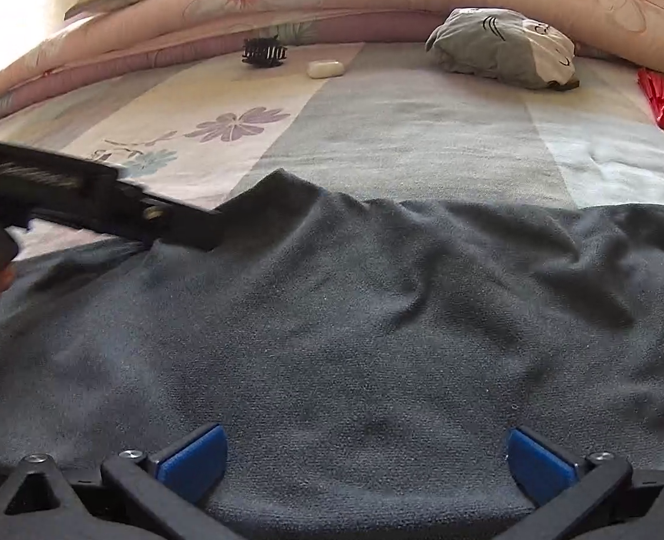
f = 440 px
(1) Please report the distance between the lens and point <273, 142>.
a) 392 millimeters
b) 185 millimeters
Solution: a
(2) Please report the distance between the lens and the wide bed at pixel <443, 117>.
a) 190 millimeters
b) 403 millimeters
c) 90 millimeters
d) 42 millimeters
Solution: b
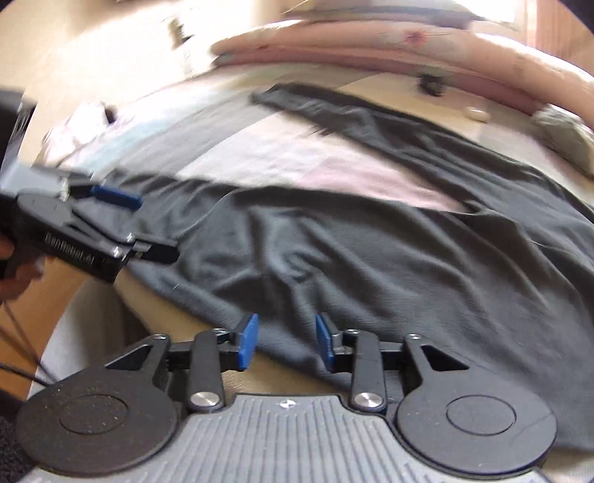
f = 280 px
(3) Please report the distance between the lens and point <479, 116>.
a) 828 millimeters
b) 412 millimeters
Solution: b
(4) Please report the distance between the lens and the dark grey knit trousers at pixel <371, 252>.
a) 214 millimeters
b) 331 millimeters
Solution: a
